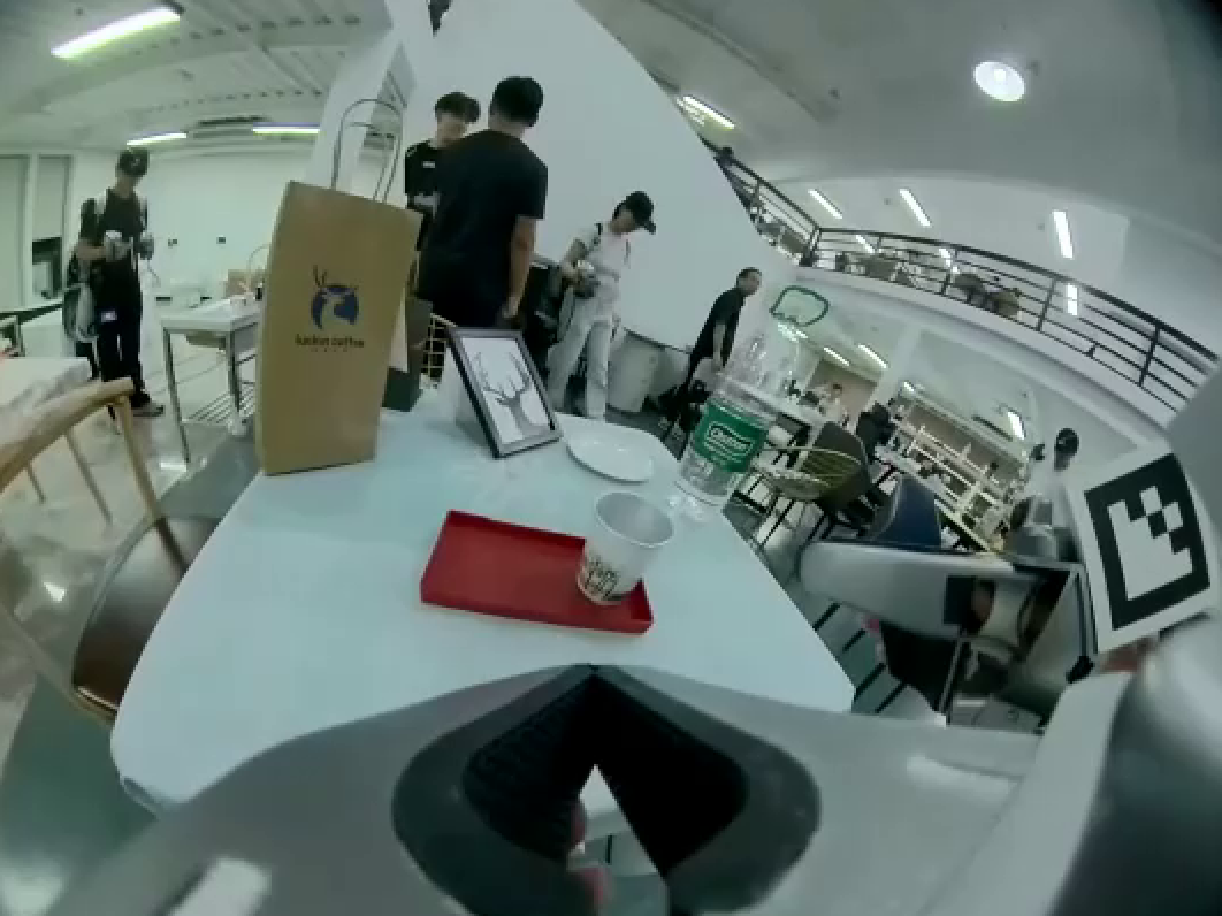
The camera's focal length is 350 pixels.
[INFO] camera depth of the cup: 262 mm.
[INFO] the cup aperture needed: 57 mm.
